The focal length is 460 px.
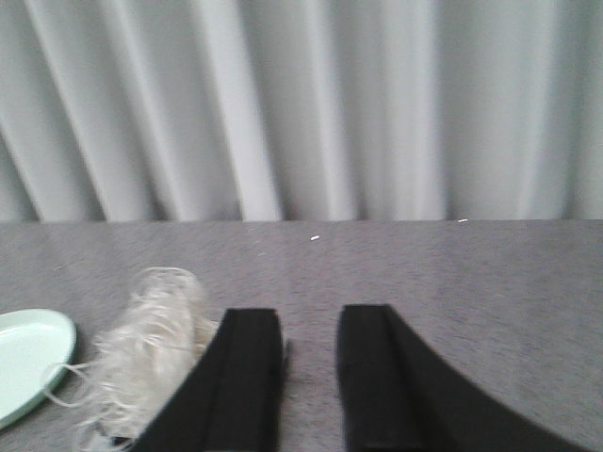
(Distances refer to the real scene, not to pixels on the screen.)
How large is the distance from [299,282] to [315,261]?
0.166 feet

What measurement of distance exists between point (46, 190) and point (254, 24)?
48.6 centimetres

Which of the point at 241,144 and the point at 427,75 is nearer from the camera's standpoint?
the point at 427,75

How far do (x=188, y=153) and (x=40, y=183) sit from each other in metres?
0.293

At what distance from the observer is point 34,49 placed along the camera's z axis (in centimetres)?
70.8

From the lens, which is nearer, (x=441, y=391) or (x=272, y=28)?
(x=441, y=391)

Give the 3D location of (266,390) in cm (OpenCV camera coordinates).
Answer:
(-0.5, 2.9, 7.8)

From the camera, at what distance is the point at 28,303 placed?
0.632m

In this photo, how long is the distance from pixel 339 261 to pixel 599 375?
31.2cm

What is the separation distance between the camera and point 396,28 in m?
0.593

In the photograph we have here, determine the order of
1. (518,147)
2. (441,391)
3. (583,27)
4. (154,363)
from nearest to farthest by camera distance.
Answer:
(441,391) < (154,363) < (583,27) < (518,147)

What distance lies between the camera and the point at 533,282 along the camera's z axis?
0.549m

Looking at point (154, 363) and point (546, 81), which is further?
point (546, 81)

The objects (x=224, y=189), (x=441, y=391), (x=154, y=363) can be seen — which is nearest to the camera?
(x=441, y=391)

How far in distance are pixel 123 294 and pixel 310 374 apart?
11.70 inches

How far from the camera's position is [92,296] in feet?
2.067

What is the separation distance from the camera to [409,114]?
2.116ft

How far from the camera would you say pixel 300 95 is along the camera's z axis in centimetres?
66.7

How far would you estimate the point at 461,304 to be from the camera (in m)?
0.530

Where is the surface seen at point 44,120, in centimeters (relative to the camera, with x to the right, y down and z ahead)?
(-41.9, -15.7, 77.3)

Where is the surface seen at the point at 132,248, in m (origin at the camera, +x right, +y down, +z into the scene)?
(-0.261, 0.052, 0.732)

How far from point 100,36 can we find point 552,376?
2.299 ft

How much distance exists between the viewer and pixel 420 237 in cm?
65.9
